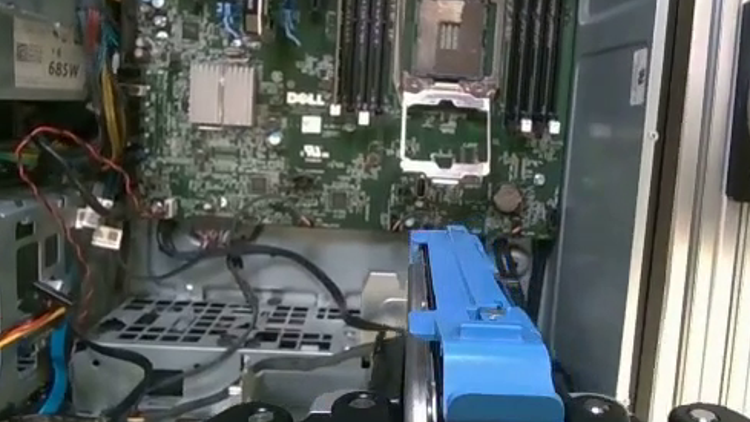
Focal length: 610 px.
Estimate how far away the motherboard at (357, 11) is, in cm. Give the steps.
Actual span ≈ 31.1 cm
Opposite edges: (135, 1), (574, 21)
Apparent span = √((574 − 135)² + (21 − 1)²) = 439 px
Distance from the camera = focal length × actual span ÷ apparent span = 610 × 31.1 ÷ 439 = 43.2 cm
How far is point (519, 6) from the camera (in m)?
0.437
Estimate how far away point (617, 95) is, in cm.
36.0
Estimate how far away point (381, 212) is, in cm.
45.2
